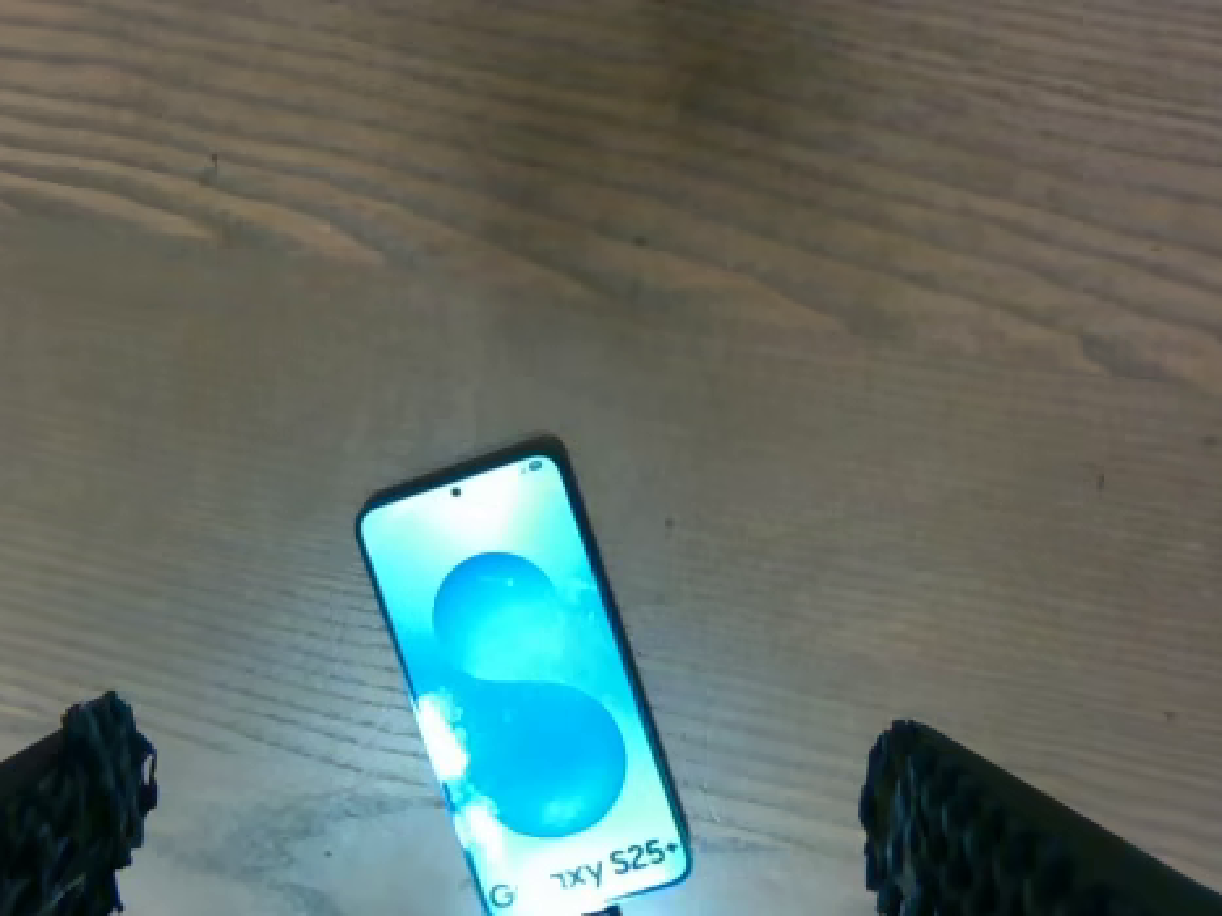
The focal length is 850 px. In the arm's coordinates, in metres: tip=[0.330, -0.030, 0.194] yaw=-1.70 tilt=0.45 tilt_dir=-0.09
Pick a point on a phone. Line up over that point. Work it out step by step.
Phone: at (488, 577)
Going straight down, the gripper lands at: (513, 565)
Offset right in the image ~ -0.009 m
Offset up in the image ~ -0.004 m
Image right, in the arm's axes = (cos(yaw), sin(yaw)) = (cos(-1.70), sin(-1.70)) = (-0.129, -0.992)
Image up, in the arm's axes = (-sin(yaw), cos(yaw)) = (0.992, -0.129)
Move = offset right * image right + offset up * image up = -0.009 * (-0.129, -0.992) + (-0.004) * (0.992, -0.129) = (-0.003, 0.009) m
New position = tip + move = (0.330, -0.030) + (-0.003, 0.009) = (0.327, -0.021) m
Distance to move = sqrt((-0.003)**2 + 0.009**2) = 0.009 m
Lined up to begin with (within 0.02 m)? 0.009 < 0.02, so yes
